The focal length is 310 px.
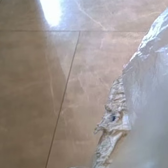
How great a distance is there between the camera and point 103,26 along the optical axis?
4.147 ft

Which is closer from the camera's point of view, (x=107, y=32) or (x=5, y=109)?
(x=5, y=109)

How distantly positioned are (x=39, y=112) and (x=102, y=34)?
1.397 ft

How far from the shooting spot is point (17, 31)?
1308mm

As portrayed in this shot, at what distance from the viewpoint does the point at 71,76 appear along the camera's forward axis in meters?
1.091

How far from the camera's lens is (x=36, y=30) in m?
1.299

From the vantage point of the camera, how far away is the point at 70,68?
111.9 cm

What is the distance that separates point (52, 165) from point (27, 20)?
2.342 ft

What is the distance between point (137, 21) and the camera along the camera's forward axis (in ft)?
4.126

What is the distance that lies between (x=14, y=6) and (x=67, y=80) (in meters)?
0.559

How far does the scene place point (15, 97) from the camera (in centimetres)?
105.7

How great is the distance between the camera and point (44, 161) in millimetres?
875

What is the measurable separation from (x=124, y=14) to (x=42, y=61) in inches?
16.17

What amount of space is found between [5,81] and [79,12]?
0.456 m

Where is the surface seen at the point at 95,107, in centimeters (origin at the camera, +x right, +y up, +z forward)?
(3.9, -7.3, 97.8)

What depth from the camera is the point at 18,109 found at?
1018mm

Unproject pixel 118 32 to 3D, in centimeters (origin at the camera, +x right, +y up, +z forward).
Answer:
(13.9, 20.2, 122.3)

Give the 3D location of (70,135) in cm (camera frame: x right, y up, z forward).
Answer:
(-3.8, -15.2, 92.1)

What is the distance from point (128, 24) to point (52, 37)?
30.7 centimetres
